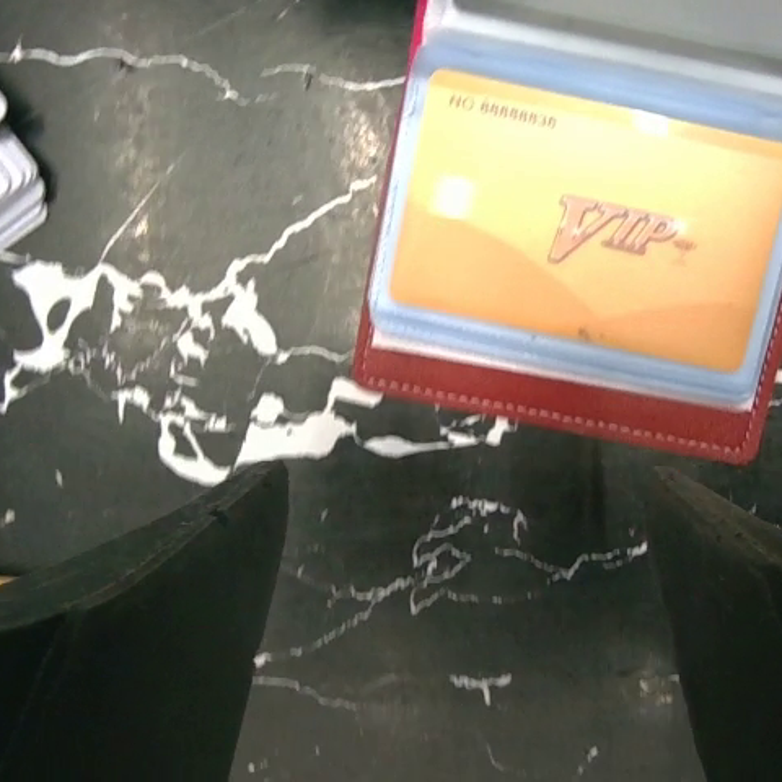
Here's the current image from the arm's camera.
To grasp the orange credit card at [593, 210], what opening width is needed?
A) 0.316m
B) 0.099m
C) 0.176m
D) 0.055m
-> D) 0.055m
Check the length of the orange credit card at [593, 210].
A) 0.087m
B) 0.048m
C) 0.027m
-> A) 0.087m
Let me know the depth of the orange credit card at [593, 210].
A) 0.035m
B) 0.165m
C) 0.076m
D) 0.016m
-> B) 0.165m
